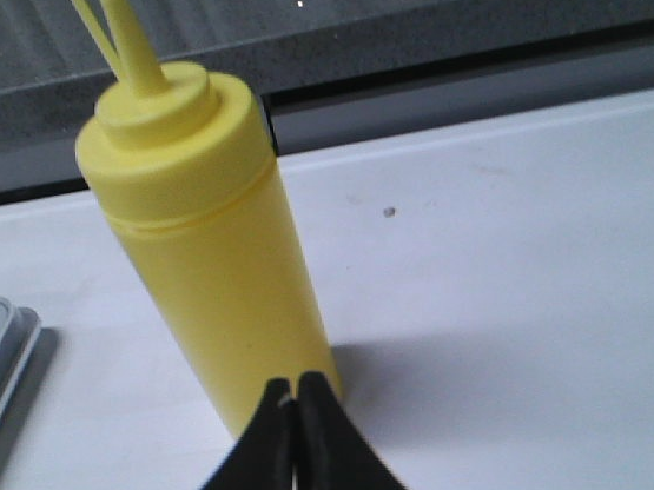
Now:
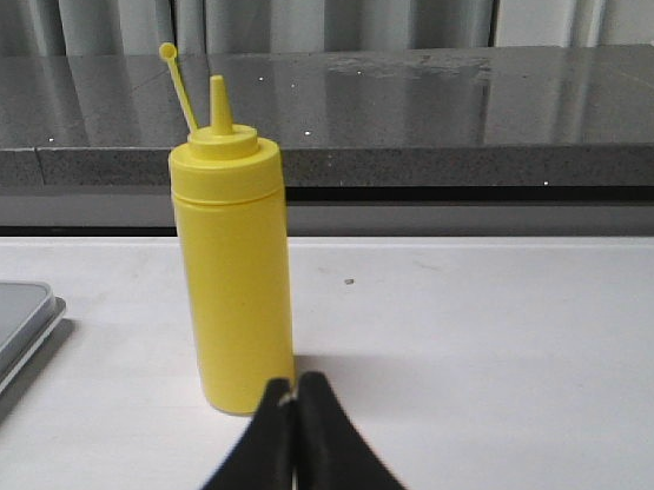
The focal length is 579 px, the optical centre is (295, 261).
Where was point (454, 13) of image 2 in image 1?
out of view
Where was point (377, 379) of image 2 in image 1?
[454, 368]
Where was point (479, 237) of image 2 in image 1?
[552, 106]
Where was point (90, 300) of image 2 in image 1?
[72, 295]
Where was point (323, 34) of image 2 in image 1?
out of view
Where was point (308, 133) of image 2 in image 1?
[301, 4]
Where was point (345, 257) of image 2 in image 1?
[379, 171]
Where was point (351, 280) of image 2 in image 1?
[392, 210]
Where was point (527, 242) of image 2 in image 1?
[620, 102]
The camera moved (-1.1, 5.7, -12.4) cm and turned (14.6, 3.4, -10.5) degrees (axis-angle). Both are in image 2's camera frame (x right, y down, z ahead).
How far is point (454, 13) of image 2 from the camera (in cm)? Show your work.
In image 1: out of view, so can't triangulate
Estimated depth ~ 107.1 cm
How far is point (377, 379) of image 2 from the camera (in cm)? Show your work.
In image 1: (454, 368)
Lens distortion: small
Corrected for the turn = (454, 368) rotated by (-14.6, -3.4, 10.5) degrees = (392, 556)
Shift in y = 556 - 379 = 177 px
Pixels from centre = 556 - 261 = 295 px
Depth = (focal length * move down - pixels from centre * move ahead) / shift = (579 * 5.7 - 295 * (-12.4)) / 177 = (3300.3 - (-3658)) / 177 = 6958.3 / 177 = 39.3 cm
